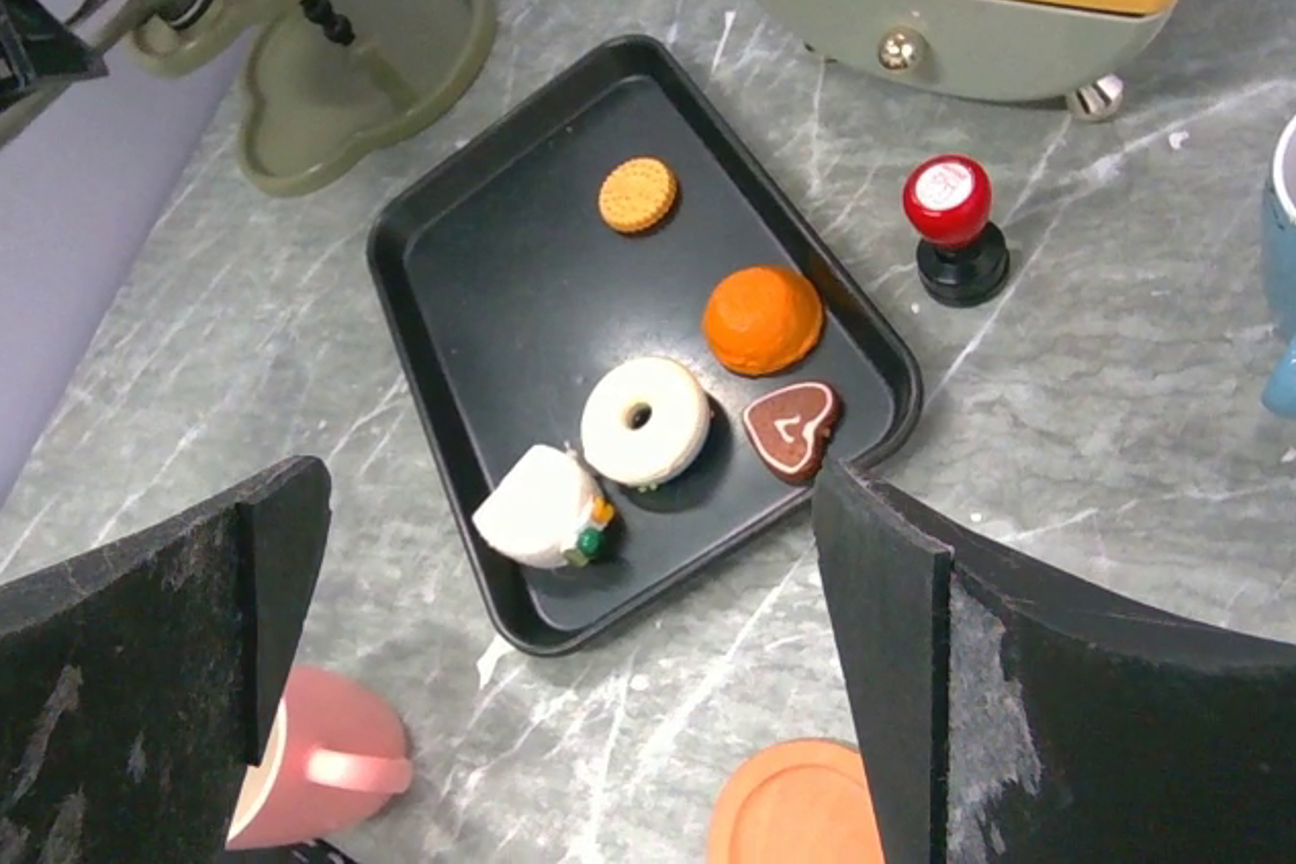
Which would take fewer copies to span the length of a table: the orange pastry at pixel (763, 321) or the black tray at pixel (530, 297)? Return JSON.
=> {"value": "the black tray"}
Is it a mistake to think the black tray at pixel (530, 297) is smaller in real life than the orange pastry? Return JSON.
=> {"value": "yes"}
